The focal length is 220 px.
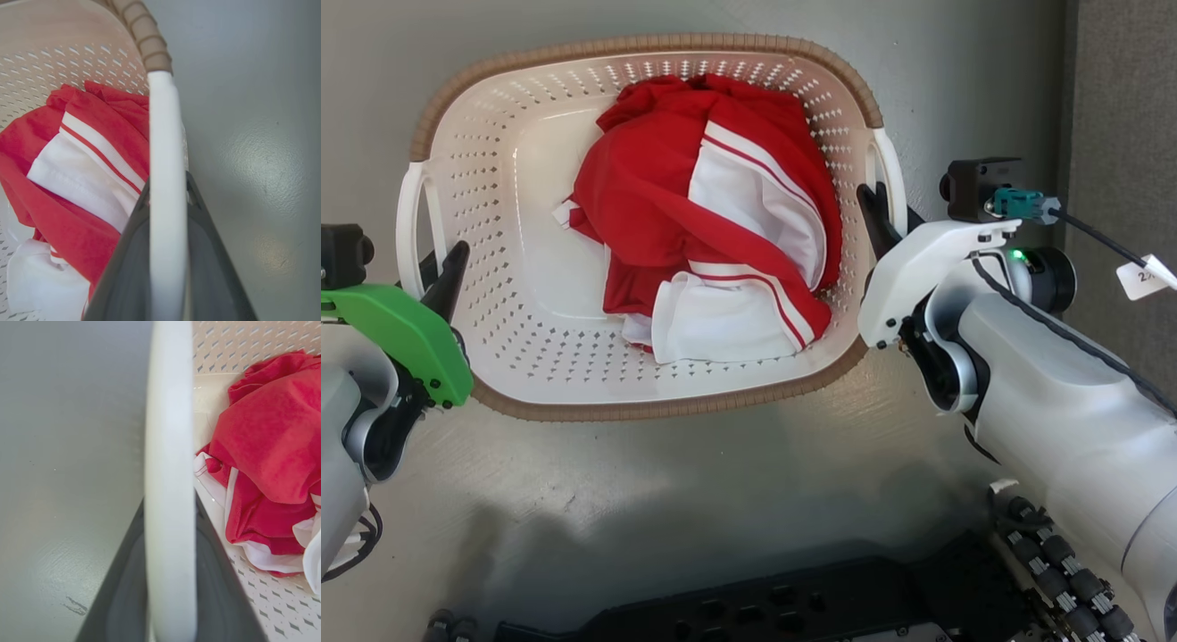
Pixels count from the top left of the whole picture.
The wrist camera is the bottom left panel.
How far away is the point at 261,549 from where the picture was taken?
0.585ft

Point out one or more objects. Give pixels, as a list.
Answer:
- handle (169, 455)

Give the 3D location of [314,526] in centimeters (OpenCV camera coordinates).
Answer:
(10.9, 3.2, 15.1)

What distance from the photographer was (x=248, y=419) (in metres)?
0.14

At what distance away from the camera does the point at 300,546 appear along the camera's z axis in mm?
171

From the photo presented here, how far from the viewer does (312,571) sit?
148 mm

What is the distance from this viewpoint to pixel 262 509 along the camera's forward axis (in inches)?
6.82

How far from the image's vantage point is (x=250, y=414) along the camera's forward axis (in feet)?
0.48

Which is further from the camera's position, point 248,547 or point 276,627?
point 248,547

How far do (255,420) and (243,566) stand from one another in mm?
118

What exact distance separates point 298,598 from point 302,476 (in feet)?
0.28

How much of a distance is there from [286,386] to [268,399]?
0.044ft

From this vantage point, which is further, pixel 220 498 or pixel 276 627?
pixel 220 498

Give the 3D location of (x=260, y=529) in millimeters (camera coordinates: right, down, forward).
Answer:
(81, 39, 177)

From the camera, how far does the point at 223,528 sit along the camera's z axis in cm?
18.5

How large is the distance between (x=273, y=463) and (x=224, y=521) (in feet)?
0.21

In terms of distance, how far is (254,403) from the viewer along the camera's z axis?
0.14 metres
